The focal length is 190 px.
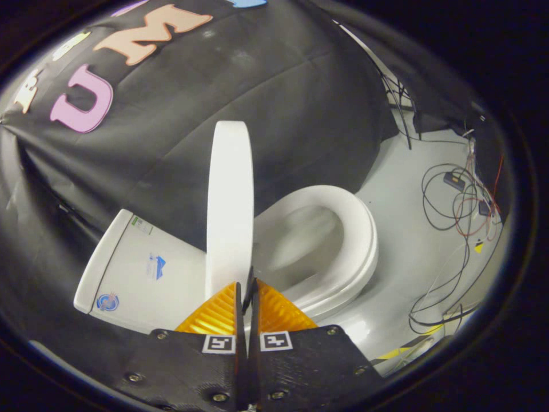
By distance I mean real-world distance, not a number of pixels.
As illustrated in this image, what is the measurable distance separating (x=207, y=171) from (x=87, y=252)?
1.985ft

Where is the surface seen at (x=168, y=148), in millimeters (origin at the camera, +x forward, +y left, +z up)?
(570, 370, 246)

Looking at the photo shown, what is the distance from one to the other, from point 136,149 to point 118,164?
4.45 inches

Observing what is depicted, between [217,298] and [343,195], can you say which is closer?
[217,298]

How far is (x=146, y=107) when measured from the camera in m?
0.45

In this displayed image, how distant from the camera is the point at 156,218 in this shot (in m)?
0.72

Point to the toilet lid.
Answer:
(230, 199)

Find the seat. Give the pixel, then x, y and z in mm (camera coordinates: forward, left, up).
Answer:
(358, 240), at (323, -161, -71)

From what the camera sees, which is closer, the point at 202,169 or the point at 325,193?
the point at 325,193

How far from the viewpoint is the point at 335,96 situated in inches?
22.93

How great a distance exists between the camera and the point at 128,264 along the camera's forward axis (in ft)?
1.00

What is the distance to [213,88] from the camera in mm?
487

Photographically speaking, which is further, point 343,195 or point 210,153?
point 210,153

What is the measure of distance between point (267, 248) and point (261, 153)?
0.39 m

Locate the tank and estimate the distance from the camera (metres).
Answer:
(142, 268), 0.335 metres

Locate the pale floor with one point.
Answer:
(404, 252)

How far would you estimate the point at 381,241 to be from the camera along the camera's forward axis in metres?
0.66

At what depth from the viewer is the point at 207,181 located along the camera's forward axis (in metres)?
0.69

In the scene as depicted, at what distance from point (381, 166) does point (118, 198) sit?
1.29 m

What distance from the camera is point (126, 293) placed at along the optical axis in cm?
24.6

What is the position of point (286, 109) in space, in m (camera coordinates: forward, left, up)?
(0.586, -0.058, 0.394)
